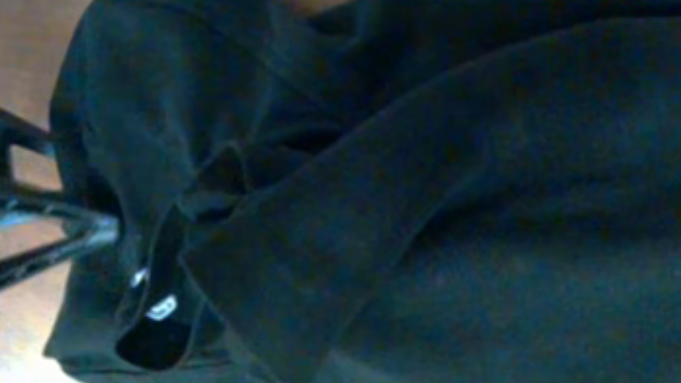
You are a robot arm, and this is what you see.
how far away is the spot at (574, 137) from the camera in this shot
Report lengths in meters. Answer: It's 0.187 m away.
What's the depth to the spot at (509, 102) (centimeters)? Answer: Roughly 19.3 cm from the viewpoint.
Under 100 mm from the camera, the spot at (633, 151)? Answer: No
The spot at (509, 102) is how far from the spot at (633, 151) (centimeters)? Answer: Best guess: 3.9 cm.
